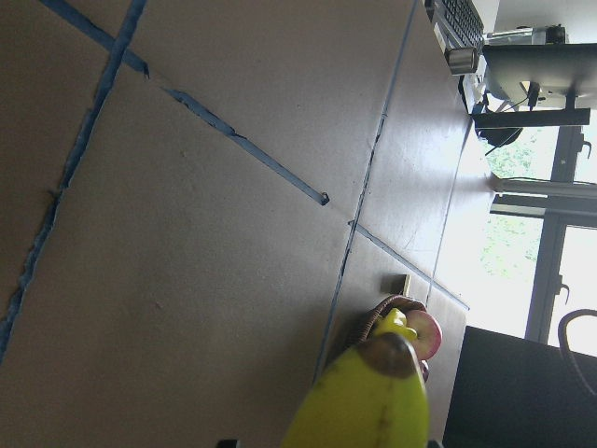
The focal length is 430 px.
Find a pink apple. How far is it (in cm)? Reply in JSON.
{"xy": [427, 341], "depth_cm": 72.1}
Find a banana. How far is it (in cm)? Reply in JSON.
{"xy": [367, 400], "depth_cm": 15.0}
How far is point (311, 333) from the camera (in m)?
0.557
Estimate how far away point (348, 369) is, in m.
0.162
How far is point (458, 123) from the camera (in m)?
0.956
